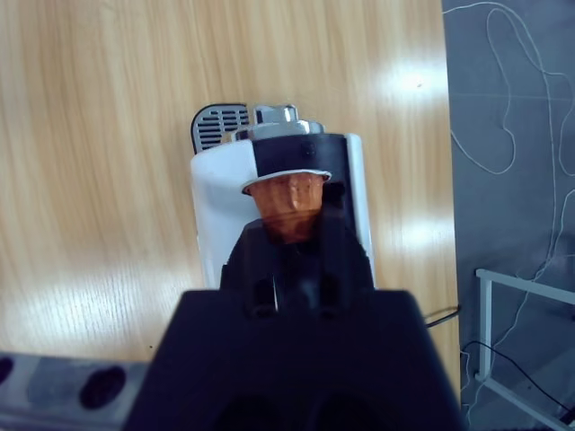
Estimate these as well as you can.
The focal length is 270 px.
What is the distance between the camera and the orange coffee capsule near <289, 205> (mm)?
105

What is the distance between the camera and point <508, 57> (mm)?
1556

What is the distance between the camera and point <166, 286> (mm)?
310

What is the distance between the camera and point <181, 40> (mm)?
291

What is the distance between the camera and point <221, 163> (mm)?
124

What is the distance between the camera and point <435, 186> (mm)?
444

